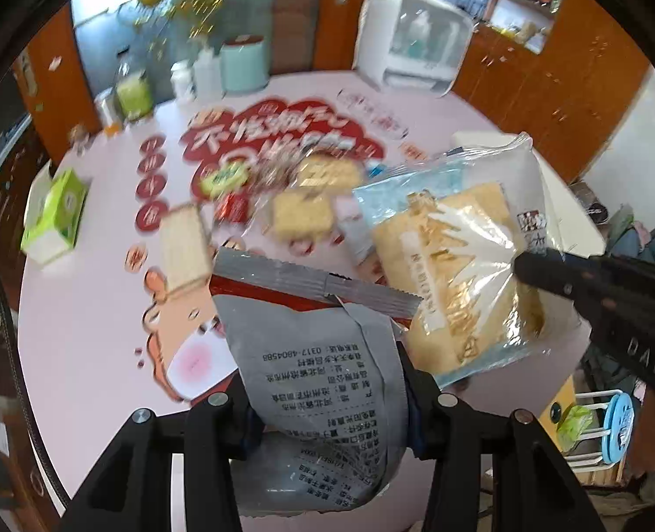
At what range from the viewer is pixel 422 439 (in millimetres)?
61

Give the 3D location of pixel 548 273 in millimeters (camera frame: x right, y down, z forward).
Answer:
(115, 2, 104)

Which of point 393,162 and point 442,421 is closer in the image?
point 442,421

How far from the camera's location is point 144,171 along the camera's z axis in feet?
1.153

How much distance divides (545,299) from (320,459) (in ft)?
0.553

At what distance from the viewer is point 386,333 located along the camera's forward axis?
0.089 metres

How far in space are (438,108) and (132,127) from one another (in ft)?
2.435

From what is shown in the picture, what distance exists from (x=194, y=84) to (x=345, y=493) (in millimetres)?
664

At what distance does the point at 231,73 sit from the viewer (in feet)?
1.459

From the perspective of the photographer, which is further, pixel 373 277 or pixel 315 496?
pixel 373 277

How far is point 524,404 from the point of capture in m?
0.234

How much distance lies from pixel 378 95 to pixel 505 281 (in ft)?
1.941

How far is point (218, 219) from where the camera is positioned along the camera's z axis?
0.290 meters

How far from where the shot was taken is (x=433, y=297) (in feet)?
0.491

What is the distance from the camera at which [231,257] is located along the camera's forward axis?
8.5cm

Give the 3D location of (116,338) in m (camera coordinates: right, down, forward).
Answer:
(-0.238, 0.077, 0.224)

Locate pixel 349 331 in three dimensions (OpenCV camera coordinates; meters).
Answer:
(0.007, 0.021, 0.085)

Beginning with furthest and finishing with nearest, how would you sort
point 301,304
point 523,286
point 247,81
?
point 247,81 → point 523,286 → point 301,304

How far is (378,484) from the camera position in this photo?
0.219 ft

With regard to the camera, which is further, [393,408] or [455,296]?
[455,296]

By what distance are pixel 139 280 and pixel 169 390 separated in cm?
13.5

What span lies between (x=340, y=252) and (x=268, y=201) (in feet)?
0.342

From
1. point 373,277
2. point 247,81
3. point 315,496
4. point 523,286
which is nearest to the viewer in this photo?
point 315,496
